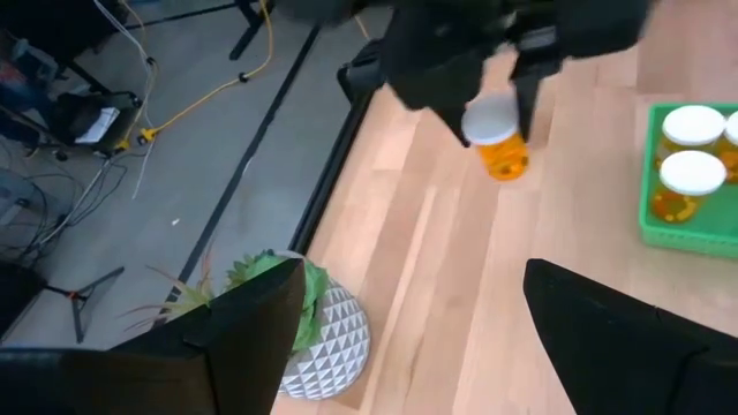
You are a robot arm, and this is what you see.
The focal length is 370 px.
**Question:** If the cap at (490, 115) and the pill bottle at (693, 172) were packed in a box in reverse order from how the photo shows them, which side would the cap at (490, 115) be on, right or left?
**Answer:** right

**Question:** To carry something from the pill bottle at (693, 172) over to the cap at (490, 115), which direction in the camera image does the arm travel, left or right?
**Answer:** left

